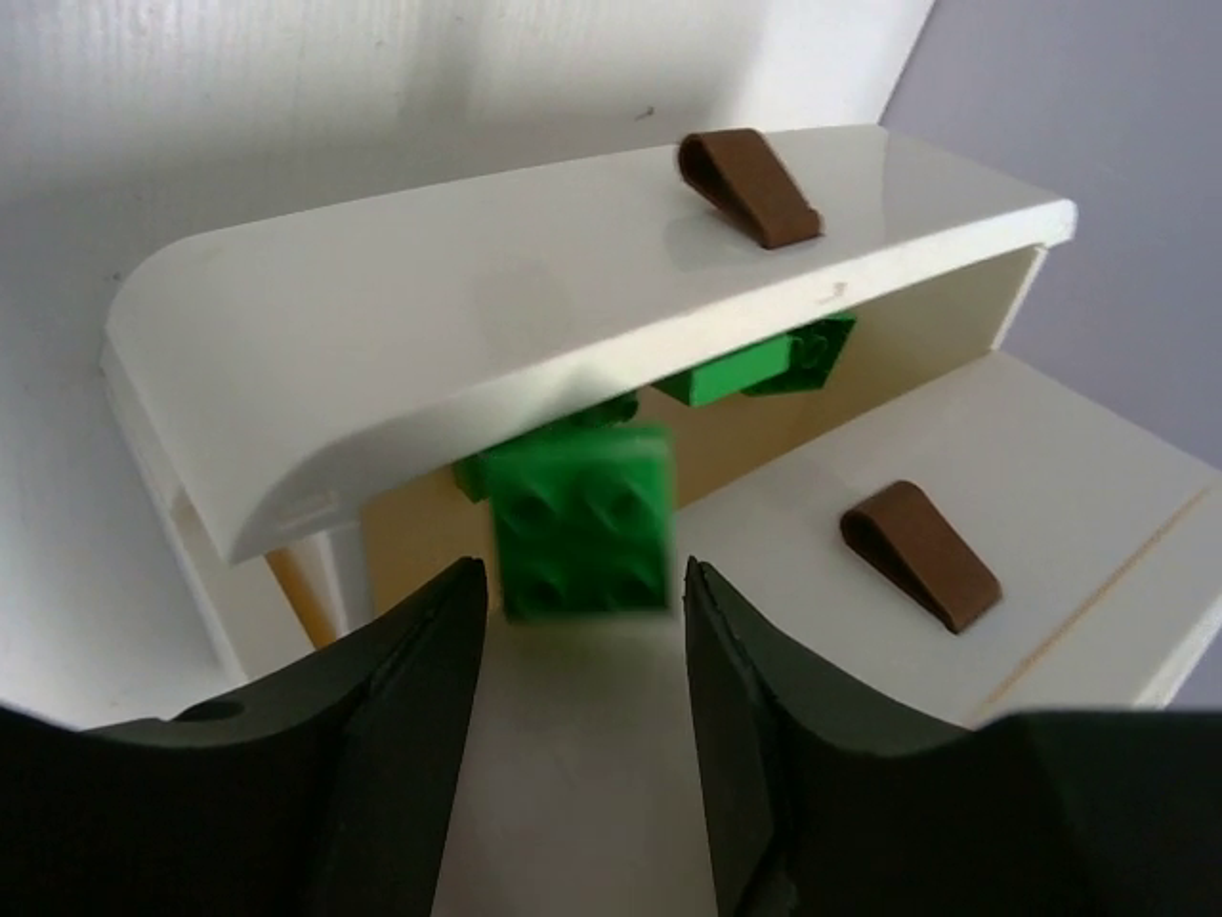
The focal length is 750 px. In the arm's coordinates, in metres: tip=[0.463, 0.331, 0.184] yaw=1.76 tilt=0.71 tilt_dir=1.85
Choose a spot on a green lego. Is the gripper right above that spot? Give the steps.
Green lego: at (583, 522)
Spot straight below the gripper: (579, 552)
Gap right in the image ≈ -0.001 m
Gap up in the image ≈ 0.012 m
Image right, in the arm's axes = (cos(yaw), sin(yaw)) = (cos(1.76), sin(1.76)) = (-0.188, 0.982)
Image up, in the arm's axes = (-sin(yaw), cos(yaw)) = (-0.982, -0.188)
Move = gap right · image right + gap up · image up = -0.001 · (-0.188, 0.982) + 0.012 · (-0.982, -0.188) = (-0.012, -0.003) m
Target = tip + move = (0.463, 0.331) + (-0.012, -0.003) = (0.451, 0.328) m
Length of the move = √((-0.012)² + (-0.003)²) = 0.012 m
Lined up (within 0.02 m)? 0.012 < 0.02, so yes
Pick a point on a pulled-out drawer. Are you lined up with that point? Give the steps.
Pulled-out drawer: at (480, 287)
Spot straight below the gripper: (579, 552)
Gap right in the image ≈ 0.008 m (as if seen from straight overhead; perspective puts the point's pixel left of the landing spot)
Gap up in the image ≈ 0.038 m
Image right, in the arm's axes = (cos(yaw), sin(yaw)) = (cos(1.76), sin(1.76)) = (-0.188, 0.982)
Image up, in the arm's axes = (-sin(yaw), cos(yaw)) = (-0.982, -0.188)
Move = gap right · image right + gap up · image up = 0.008 · (-0.188, 0.982) + 0.038 · (-0.982, -0.188) = (-0.039, 0.001) m
Target = tip + move = (0.463, 0.331) + (-0.039, 0.001) = (0.424, 0.332) m
Length of the move = √((-0.039)² + 0.001²) = 0.039 m
Lined up (within 0.02 m)? 0.039 ≥ 0.02, so no
